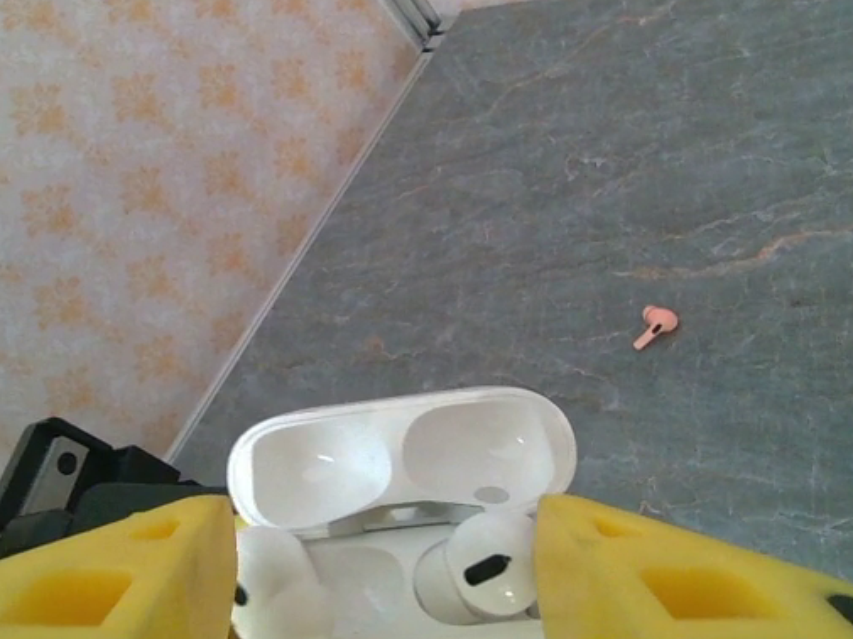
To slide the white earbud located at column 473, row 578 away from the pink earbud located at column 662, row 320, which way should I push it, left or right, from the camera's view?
left
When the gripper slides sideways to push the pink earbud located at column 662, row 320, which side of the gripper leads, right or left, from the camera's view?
right
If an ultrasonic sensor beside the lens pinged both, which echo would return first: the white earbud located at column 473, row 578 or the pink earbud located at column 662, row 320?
the white earbud
